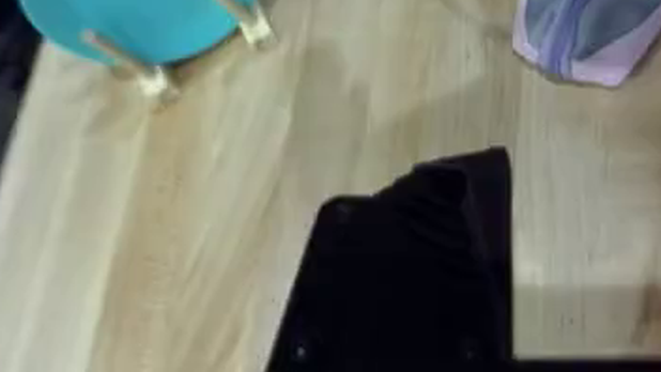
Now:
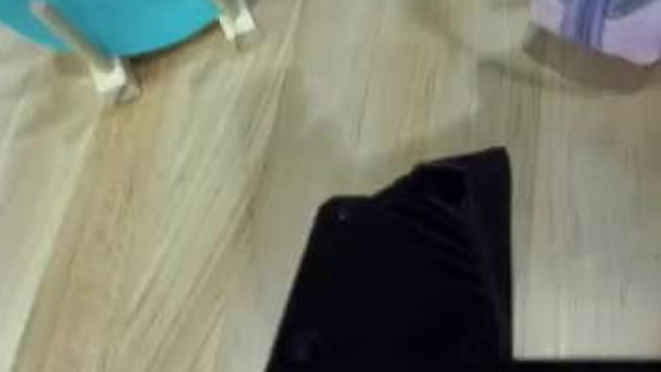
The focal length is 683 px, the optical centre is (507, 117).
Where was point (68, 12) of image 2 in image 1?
[114, 32]
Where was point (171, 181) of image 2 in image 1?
[211, 168]
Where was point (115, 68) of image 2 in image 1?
[157, 74]
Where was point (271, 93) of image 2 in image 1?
[289, 87]
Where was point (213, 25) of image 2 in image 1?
[236, 31]
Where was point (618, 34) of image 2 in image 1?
moved
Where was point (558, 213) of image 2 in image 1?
[535, 184]
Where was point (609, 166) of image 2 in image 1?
[580, 141]
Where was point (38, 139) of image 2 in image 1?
[102, 137]
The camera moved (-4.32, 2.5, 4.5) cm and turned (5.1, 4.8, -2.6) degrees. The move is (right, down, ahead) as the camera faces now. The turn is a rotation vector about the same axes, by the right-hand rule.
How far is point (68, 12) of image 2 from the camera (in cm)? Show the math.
Match in image 1: (114, 32)
Lens distortion: small
With the camera's turn undone = (114, 32) rotated by (-5.1, -4.8, 2.6) degrees = (41, 71)
Shift in y = 71 - 12 = 59 px
Pixels from centre = 71 - 117 = -46 px
Depth = (focal length * move down - pixels from centre * move ahead) / shift = (683 * 2.5 - (-46) * 4.5) / 59 = (1707.5 - (-207)) / 59 = 1914.5 / 59 = 32.4 cm
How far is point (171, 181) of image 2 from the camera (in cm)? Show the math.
Match in image 1: (211, 168)
Lens distortion: small
With the camera's turn undone = (211, 168) rotated by (-5.1, -4.8, 2.6) degrees = (133, 218)
Shift in x = 133 - 171 = -38 px
Pixels from centre = 133 - 507 = -374 px
Depth = (focal length * move right - pixels from centre * move ahead) / shift = (683 * (-4.32) - (-374) * 4.5) / (-38) = (-2950.56 - (-1683)) / (-38) = -1267.56 / (-38) = 33.4 cm
